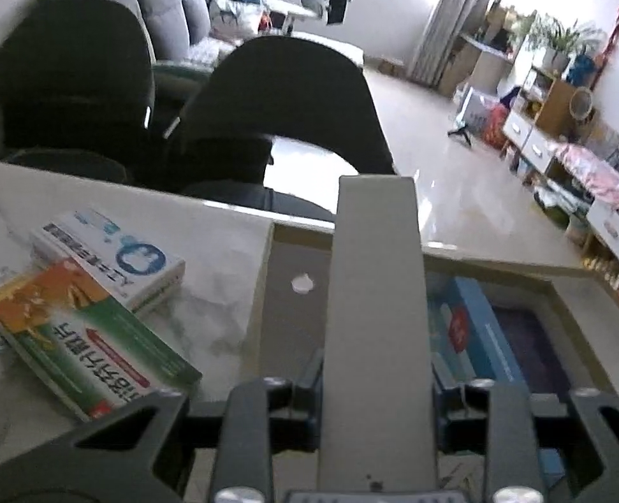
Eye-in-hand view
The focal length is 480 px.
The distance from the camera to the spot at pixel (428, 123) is 3.50 m.
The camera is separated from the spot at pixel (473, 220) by 2.31 m.
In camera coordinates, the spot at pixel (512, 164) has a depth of 3.00 m.
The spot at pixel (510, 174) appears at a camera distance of 2.94 m.
